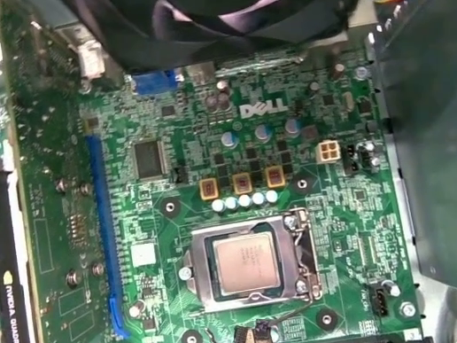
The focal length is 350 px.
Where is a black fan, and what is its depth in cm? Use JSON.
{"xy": [213, 14], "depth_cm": 11.9}
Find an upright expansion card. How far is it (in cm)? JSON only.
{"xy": [44, 200], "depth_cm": 14.2}
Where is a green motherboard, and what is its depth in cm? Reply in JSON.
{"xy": [337, 209], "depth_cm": 19.4}
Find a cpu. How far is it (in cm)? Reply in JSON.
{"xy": [248, 268], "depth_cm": 18.9}
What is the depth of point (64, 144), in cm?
16.5
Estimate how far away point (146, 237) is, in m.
0.199
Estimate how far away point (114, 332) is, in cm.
19.7
